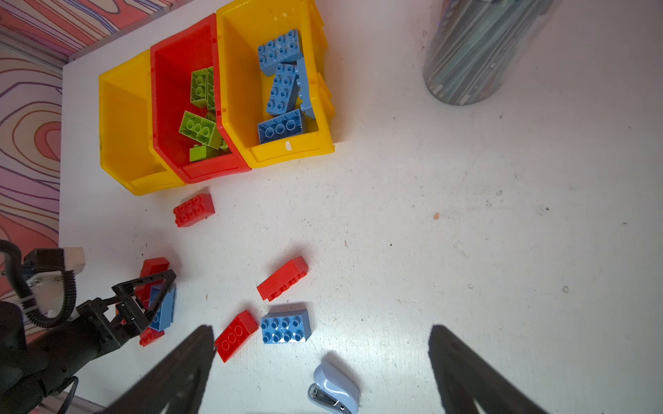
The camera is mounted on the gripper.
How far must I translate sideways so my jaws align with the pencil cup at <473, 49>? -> Right 127 mm.
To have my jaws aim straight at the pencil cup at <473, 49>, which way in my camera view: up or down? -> Up.
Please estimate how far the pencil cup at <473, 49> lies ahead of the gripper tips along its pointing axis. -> Around 156 mm.
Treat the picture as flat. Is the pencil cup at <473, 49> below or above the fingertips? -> Above.
